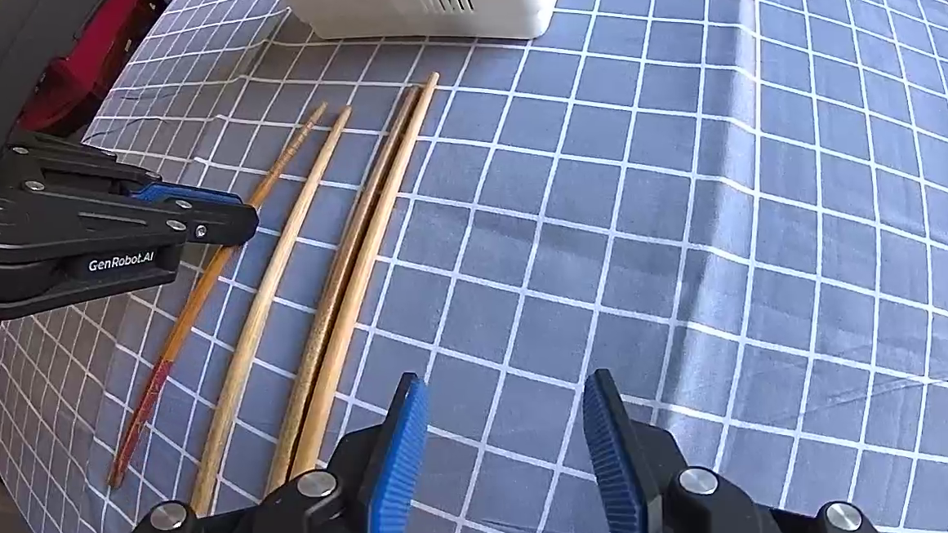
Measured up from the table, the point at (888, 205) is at 0 mm.
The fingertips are 33 mm off the table.
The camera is 164 mm above the table.
